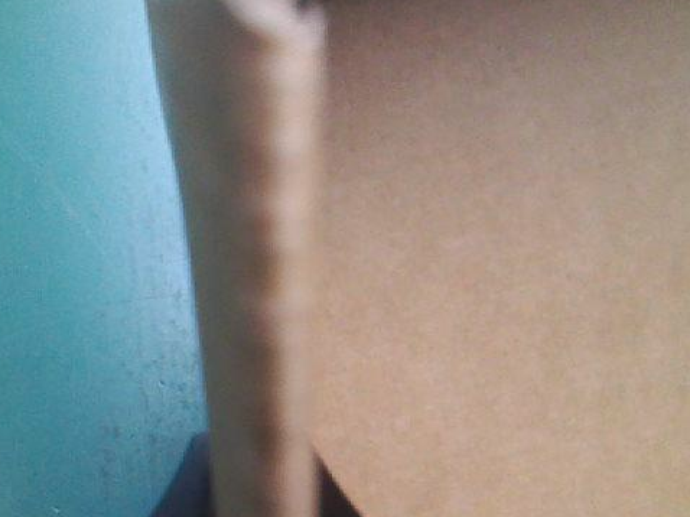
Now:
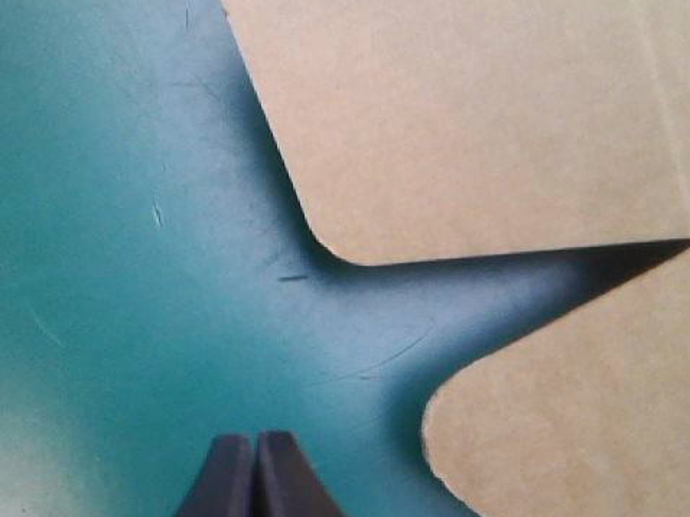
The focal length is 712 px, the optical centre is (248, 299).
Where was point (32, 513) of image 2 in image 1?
out of view
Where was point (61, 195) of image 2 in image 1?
out of view
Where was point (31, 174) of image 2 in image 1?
out of view
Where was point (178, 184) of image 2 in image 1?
out of view
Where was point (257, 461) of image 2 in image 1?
on the gripper
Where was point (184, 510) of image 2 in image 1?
on the gripper
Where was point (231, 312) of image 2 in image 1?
out of view
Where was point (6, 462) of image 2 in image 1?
out of view
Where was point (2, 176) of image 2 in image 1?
out of view
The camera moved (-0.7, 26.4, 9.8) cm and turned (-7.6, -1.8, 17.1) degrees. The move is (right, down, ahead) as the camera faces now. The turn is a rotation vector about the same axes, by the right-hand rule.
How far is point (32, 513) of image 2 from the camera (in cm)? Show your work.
Same point in image 1: out of view, so can't triangulate
Depth ≈ 23.1 cm
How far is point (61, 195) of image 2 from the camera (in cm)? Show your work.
Same point in image 1: out of view, so can't triangulate
Depth ≈ 24.1 cm
